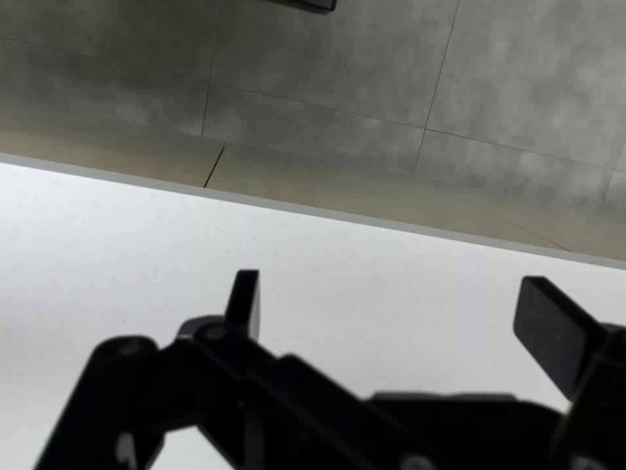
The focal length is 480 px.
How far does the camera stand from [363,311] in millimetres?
492

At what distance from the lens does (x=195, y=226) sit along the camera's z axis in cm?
44.6

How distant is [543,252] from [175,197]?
37.3 cm

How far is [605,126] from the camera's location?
113.0 cm

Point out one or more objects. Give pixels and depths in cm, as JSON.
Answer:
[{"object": "floor", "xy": [338, 71], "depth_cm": 103.0}]

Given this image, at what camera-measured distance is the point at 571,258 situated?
0.506 metres

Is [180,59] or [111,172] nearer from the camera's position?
[111,172]

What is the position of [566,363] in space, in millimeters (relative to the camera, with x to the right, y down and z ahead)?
(70, 35, 133)

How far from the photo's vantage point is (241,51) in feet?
3.276

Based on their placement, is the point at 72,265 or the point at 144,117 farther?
the point at 144,117

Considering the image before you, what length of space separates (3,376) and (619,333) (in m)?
0.531

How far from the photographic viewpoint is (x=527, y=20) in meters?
1.042

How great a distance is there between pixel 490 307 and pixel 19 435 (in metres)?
0.509

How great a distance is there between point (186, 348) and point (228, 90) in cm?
97.5

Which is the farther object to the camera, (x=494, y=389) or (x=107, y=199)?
(x=494, y=389)

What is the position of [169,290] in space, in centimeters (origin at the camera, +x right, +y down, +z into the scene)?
(-14.0, 5.4, 46.1)

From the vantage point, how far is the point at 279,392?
88mm

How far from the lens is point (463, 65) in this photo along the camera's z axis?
1.054m
